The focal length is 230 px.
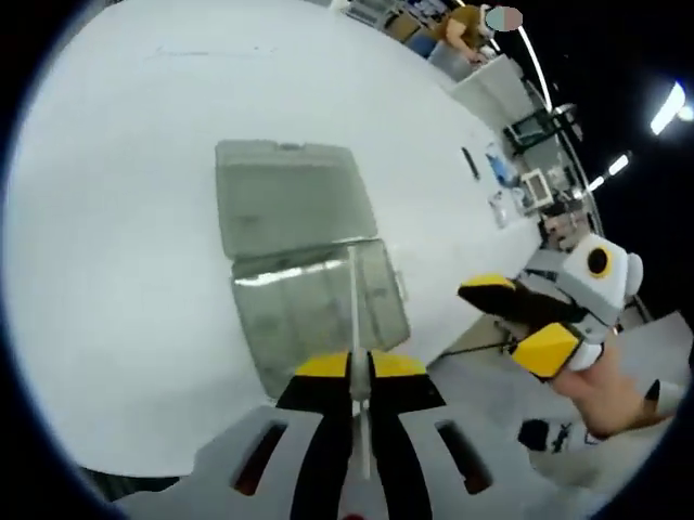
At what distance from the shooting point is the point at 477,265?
0.468 m

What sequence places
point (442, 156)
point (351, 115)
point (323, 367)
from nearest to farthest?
point (323, 367) → point (351, 115) → point (442, 156)

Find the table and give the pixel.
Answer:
(107, 216)

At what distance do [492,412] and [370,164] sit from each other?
406mm

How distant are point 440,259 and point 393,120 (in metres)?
0.301

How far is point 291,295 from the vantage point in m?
0.224

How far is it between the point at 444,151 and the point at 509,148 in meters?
1.485

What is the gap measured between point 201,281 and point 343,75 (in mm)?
469

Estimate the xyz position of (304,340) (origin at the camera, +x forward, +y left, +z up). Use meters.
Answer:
(0.218, 0.054, -0.090)

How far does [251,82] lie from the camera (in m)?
0.252

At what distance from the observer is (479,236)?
1.695 feet

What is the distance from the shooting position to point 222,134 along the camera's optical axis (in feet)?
0.707

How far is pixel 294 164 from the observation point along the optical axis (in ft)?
0.796

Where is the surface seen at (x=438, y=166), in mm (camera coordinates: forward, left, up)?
(481, -187, 198)

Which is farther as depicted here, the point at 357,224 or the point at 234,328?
the point at 357,224

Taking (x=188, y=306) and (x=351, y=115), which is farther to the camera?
(x=351, y=115)

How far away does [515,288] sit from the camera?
135mm

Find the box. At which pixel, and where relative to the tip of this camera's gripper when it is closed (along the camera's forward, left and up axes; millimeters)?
(325, 310), offset (117, 31, -12)

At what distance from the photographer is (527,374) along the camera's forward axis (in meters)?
0.239
